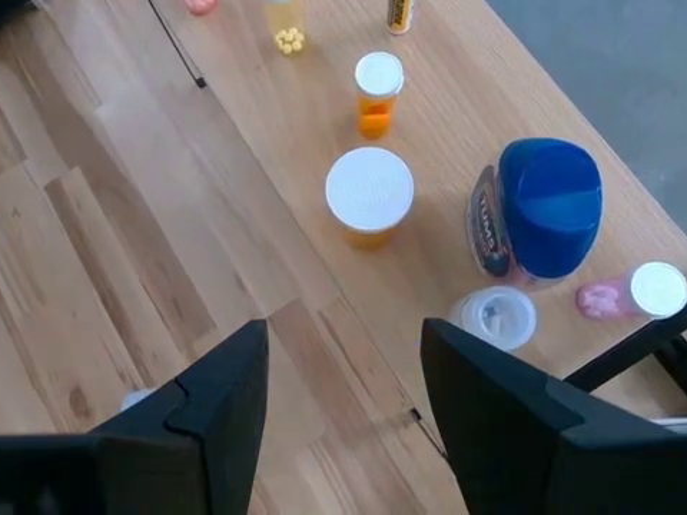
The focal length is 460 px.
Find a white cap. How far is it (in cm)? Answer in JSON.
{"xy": [371, 179], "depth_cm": 23.8}
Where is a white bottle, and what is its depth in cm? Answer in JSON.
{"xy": [494, 314], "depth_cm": 23.6}
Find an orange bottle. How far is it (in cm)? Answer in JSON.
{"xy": [379, 70], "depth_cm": 25.1}
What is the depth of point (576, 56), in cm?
135.7
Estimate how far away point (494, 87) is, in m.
0.31
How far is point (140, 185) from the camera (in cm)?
48.0
